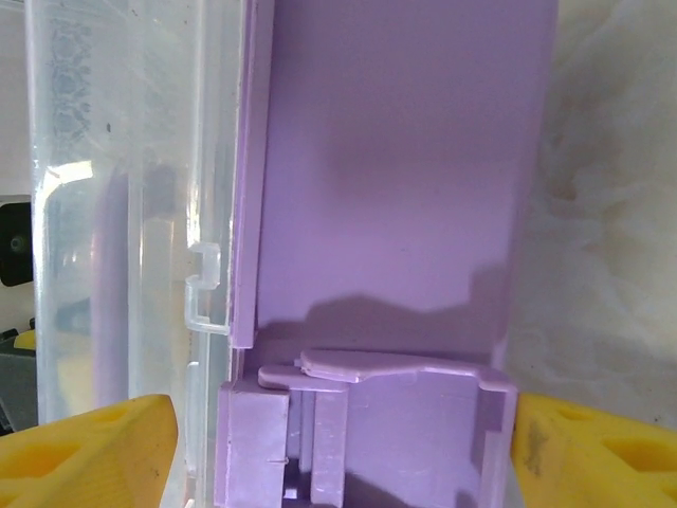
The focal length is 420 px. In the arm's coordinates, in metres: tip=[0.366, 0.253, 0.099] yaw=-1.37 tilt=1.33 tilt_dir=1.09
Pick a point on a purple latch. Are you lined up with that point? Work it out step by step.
Purple latch: pixel (382, 422)
Where the gripper would land if it went straight down: (628, 398)
Gap right in the image ≈ 0.012 m (measured parallel to the ground, though from here the point appears left of the landing spot)
Gap up in the image ≈ 0.000 m
Image right, in the arm's axes = (cos(yaw), sin(yaw)) = (cos(-1.37), sin(-1.37)) = (0.199, -0.980)
Image up, in the arm's axes = (-sin(yaw), cos(yaw)) = (0.980, 0.199)
Move = gap right × image right + gap up × image up = 0.012 × (0.199, -0.980) + 0.000 × (0.980, 0.199) = (0.002, -0.012) m
Goal = tip + move = (0.366, 0.253) + (0.002, -0.012) = (0.368, 0.241) m
Length of the move = √(0.002² + (-0.012)²) = 0.012 m
Lined up (within 0.02 m)? 0.012 < 0.02, so yes
